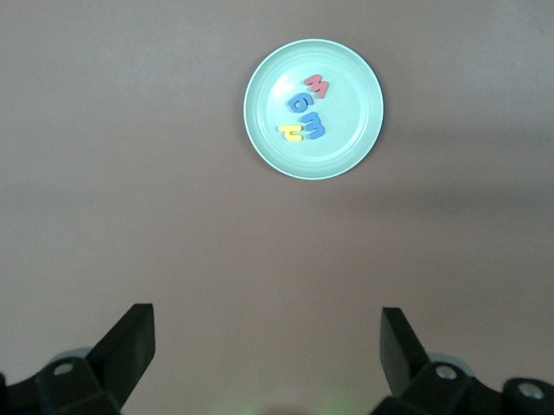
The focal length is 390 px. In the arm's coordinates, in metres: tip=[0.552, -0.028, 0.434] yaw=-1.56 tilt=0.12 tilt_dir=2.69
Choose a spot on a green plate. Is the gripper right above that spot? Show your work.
Green plate: pixel (269, 87)
Going straight down, the gripper lands at: (300, 167)
Gap right in the picture ≈ -0.045 m
Gap up in the picture ≈ 0.119 m
Picture right, in the arm's axes = (cos(yaw), sin(yaw)) = (cos(-1.56), sin(-1.56)) = (0.011, -1.000)
Picture up, in the arm's axes = (-sin(yaw), cos(yaw)) = (1.000, 0.011)
Move = gap right × picture right + gap up × picture up = -0.045 × (0.011, -1.000) + 0.119 × (1.000, 0.011) = (0.119, 0.046) m
Target = tip + move = (0.552, -0.028) + (0.119, 0.046) = (0.671, 0.018) m
Distance to move = √(0.119² + 0.046²) = 0.128 m
Lined up (within 0.02 m)? 0.128 ≥ 0.02, so no
